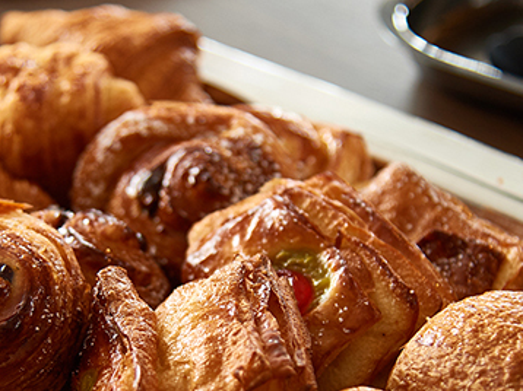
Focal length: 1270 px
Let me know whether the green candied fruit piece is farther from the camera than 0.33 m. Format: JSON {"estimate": true}
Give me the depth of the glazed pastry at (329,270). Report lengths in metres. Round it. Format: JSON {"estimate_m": 0.42}
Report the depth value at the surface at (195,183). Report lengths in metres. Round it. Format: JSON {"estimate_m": 0.47}
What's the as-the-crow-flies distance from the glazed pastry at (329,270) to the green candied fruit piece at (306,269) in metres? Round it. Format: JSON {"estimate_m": 0.01}
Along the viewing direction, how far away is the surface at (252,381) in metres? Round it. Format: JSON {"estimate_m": 0.37}
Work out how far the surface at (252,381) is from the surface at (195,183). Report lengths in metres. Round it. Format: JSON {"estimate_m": 0.12}
